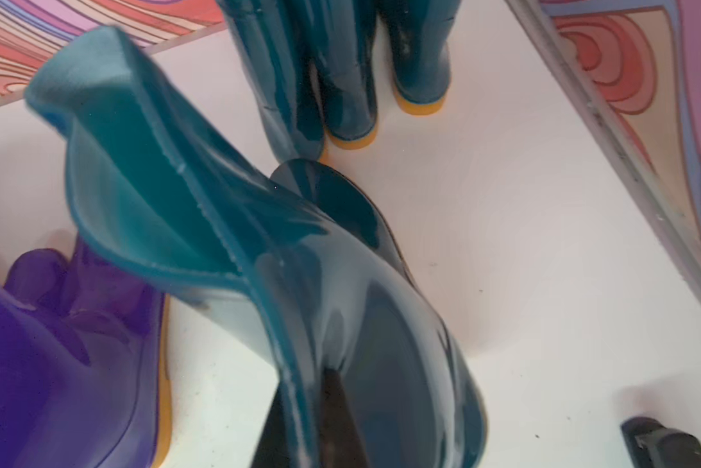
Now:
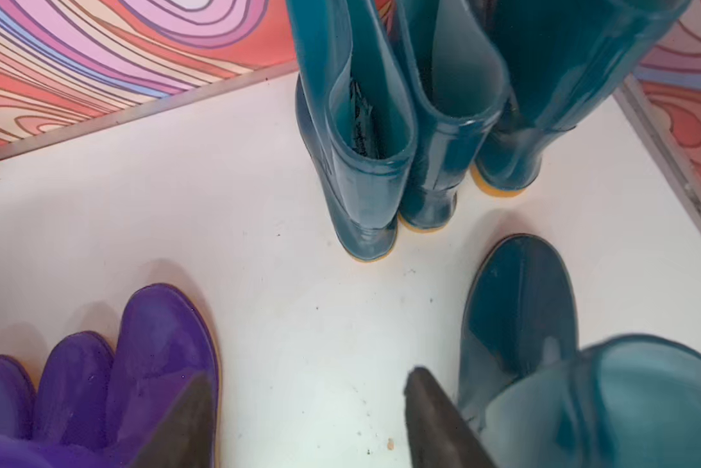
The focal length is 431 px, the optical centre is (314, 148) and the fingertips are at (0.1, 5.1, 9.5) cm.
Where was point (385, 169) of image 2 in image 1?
[249, 5]
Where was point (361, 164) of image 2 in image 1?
[234, 7]
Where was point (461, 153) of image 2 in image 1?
out of view
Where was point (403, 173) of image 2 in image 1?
[272, 18]
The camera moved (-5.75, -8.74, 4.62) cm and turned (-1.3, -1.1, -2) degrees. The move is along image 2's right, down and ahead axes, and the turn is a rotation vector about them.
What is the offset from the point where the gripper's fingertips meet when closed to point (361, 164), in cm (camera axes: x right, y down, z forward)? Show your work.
Same point in image 1: (234, 7)
Lens distortion: small
Without the rotation = (234, 7) rotated by (1.3, 1.1, 2) degrees = (247, -6)
Shift in y = -6 - 164 = -170 px
Pixels from centre = -6 - 148 = -154 px
Depth = (focal length · move down - pixels from centre · move ahead) / shift = (431 · (-8.74) - (-154) · 4.62) / (-170) = (-3766.94 - (-711.48)) / (-170) = -3055.46 / (-170) = 18.0 cm
Right of the camera = (x - centre x) · depth / focal length = (361 - 314) · 18.0 / 431 = 2.0 cm
Down from the camera = (y - centre y) · depth / focal length = (164 - 148) · 18.0 / 431 = 0.7 cm
From the fingertips = (right, down, depth) - fingertips = (2.0, 0.7, 18.0) - (0.1, 5.1, 9.5) = (1.9, -4.4, 8.5) cm
Would the fingertips close on that exact spot? no
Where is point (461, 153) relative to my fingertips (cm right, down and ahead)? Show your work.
Same point in image 1: out of view, so can't triangulate
Depth by eye ≈ 22.6 cm
Right of the camera = (x - centre x) · depth / focal length = (461 - 314) · 22.6 / 431 = 7.7 cm
Down from the camera = (y - centre y) · depth / focal length = (153 - 148) · 22.6 / 431 = 0.3 cm
From the fingertips = (right, down, depth) - fingertips = (7.7, 0.3, 22.6) - (0.1, 5.1, 9.5) = (7.6, -4.8, 13.1) cm
Would the fingertips close on that exact spot? no
